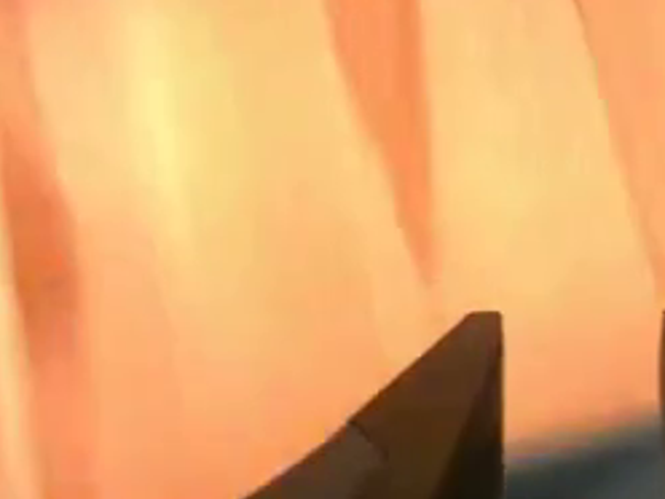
If you measured straight from the surface at x=634, y=427 to the surface at x=14, y=14 with a ruler, what would you get?

20.9 centimetres

In the actual world, the surface at x=138, y=393 is how far from the surface at x=221, y=454?

2.6 centimetres

At what distance from the camera does the surface at x=170, y=317 appear?

24.1 centimetres

